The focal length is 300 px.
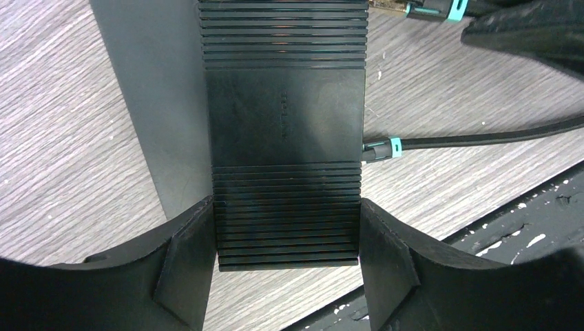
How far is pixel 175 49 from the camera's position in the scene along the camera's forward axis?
0.137 m

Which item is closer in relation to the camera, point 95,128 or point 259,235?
point 259,235

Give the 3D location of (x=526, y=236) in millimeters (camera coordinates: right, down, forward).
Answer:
(160, 47, 200)

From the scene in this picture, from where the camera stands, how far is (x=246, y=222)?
130mm

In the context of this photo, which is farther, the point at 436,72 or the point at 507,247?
the point at 507,247

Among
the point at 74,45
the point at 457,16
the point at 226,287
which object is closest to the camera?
the point at 457,16

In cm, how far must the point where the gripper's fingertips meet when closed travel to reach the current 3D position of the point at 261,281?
7.7

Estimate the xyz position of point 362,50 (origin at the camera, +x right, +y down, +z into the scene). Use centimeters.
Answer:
(2.8, -4.6, 11.7)

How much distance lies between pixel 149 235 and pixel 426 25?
172 millimetres

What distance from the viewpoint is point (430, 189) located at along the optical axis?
0.189 metres

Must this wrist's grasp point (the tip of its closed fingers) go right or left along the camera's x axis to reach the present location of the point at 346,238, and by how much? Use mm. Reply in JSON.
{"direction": "right", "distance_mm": 27}

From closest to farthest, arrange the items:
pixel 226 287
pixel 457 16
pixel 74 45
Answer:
pixel 457 16 < pixel 74 45 < pixel 226 287

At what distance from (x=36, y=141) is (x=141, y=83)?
0.082 meters

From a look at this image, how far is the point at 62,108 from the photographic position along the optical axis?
0.163 meters

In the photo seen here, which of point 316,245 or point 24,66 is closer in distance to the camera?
point 316,245

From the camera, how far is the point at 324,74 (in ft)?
0.387

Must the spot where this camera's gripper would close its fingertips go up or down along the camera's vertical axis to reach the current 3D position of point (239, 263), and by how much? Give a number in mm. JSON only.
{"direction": "down", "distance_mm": 26}

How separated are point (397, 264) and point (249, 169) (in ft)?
0.223

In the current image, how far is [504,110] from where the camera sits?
0.587 ft

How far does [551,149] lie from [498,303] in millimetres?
194

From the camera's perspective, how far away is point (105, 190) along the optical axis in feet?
0.576

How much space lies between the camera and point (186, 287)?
98 mm

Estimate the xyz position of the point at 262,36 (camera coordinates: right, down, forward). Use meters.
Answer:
(-0.011, -0.050, 0.113)

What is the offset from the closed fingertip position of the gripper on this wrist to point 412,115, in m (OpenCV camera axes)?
(0.074, -0.049, 0.027)

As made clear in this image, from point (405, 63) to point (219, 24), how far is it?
109 millimetres

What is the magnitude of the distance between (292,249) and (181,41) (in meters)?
0.108

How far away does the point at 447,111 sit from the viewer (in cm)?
17.7
